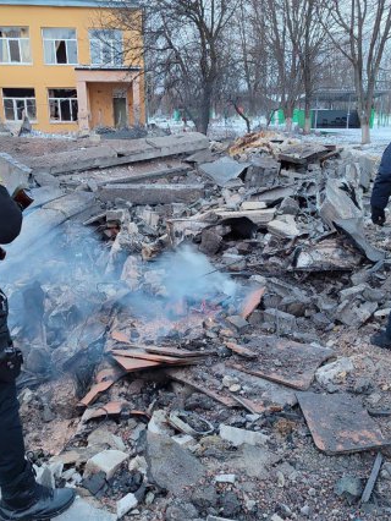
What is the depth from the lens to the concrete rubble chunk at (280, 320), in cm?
432.0
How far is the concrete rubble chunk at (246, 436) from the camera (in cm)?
277.9
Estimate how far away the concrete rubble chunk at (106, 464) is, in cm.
254.9
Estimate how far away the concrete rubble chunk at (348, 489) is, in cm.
240.6
